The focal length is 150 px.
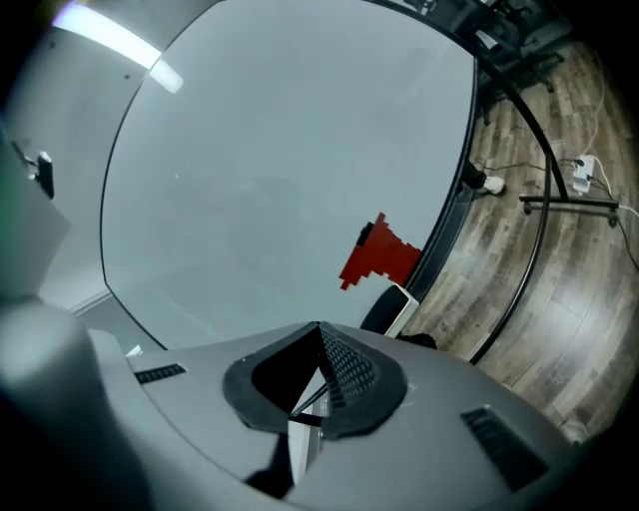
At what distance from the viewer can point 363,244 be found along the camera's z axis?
0.641ft

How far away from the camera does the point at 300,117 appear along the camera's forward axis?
6.24 inches

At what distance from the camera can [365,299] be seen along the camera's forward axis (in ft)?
0.701

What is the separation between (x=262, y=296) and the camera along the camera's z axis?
0.218 m

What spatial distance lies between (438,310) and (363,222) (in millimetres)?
1052

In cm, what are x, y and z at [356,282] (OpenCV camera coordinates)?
(5.3, 4.4, 20.8)

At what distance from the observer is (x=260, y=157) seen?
0.172 meters

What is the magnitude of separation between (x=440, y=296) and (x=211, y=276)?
121.5 cm

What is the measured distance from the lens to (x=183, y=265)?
211 millimetres

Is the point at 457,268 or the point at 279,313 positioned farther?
the point at 457,268

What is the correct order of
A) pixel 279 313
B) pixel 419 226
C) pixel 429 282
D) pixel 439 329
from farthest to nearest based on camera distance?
pixel 439 329
pixel 279 313
pixel 419 226
pixel 429 282

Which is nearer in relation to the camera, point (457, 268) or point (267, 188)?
point (267, 188)

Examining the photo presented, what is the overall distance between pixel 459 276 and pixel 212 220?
48.06 inches

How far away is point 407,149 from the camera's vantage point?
0.164 metres

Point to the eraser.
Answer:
(396, 310)

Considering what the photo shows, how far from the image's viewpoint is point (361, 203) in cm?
18.4

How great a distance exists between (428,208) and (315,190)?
6.30 inches

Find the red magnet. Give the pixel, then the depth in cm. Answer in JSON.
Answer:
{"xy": [378, 256], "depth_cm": 19.9}

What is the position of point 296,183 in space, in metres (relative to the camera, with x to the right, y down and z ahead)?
(-0.030, -0.086, 0.180)
